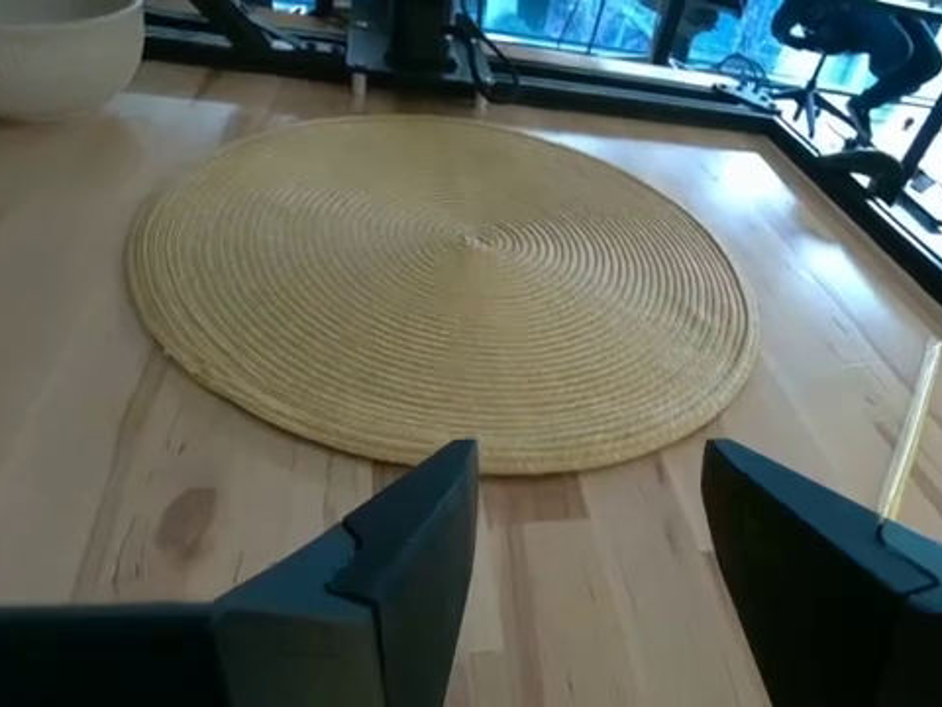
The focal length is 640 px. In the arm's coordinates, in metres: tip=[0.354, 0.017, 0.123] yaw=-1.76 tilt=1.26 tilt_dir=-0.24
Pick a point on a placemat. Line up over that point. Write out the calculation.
Placemat: pixel (440, 275)
Going straight down, the gripper lands: below the picture
Error right in the picture ≈ -0.049 m
Error up in the picture ≈ 0.226 m
Picture right, in the arm's axes = (cos(yaw), sin(yaw)) = (cos(-1.76), sin(-1.76)) = (-0.188, -0.982)
Picture up, in the arm's axes = (-sin(yaw), cos(yaw)) = (0.982, -0.188)
Move = error right × picture right + error up × picture up = -0.049 × (-0.188, -0.982) + 0.226 × (0.982, -0.188) = (0.231, 0.006) m
New position = tip + move = (0.354, 0.017) + (0.231, 0.006) = (0.585, 0.023) m
Distance to move = √(0.231² + 0.006²) = 0.231 m
Already lined up (within 0.02 m)? 0.231 ≥ 0.02, so no
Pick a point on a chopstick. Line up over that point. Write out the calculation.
Chopstick: pixel (907, 450)
Going straight down, the gripper lands: below the picture
Error right in the picture ≈ 0.199 m
Error up in the picture ≈ 0.152 m
Picture right, in the arm's axes = (cos(yaw), sin(yaw)) = (cos(-1.76), sin(-1.76)) = (-0.188, -0.982)
Picture up, in the arm's axes = (-sin(yaw), cos(yaw)) = (0.982, -0.188)
Move = error right × picture right + error up × picture up = 0.199 × (-0.188, -0.982) + 0.152 × (0.982, -0.188) = (0.112, -0.224) m
New position = tip + move = (0.354, 0.017) + (0.112, -0.224) = (0.466, -0.207) m
Distance to move = √(0.112² + (-0.224)²) = 0.250 m
Already lined up (within 0.02 m)? 0.250 ≥ 0.02, so no
